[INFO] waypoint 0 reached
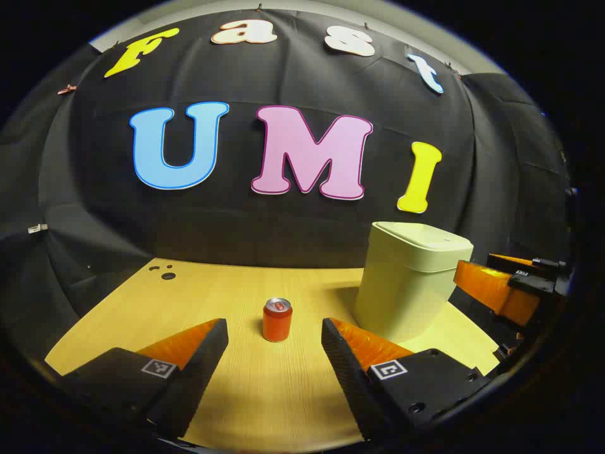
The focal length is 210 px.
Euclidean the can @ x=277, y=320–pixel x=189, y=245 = 48.1 cm
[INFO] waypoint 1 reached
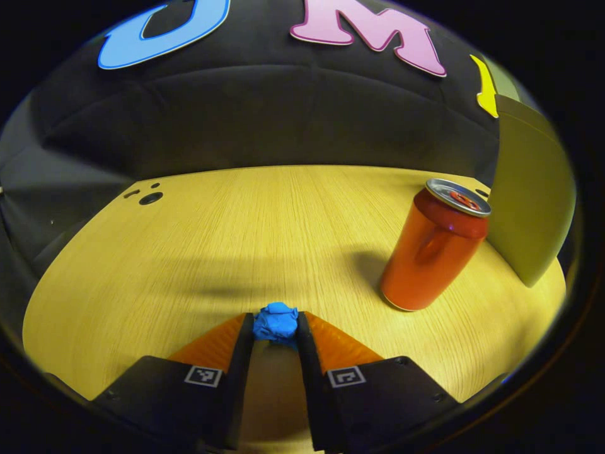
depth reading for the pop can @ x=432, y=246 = 11.3 cm
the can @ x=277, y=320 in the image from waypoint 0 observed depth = 36.4 cm
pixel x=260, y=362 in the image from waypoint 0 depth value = 31.0 cm
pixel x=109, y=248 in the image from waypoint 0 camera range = 51.3 cm
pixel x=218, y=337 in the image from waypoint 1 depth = 8.9 cm
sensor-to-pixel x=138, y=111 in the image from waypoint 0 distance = 38.6 cm
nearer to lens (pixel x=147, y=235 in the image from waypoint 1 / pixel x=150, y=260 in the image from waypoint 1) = pixel x=150, y=260 in the image from waypoint 1
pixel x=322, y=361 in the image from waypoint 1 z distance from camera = 7.2 cm
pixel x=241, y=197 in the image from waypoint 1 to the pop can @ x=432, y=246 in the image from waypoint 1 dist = 28.5 cm
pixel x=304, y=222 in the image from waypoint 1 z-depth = 26.5 cm
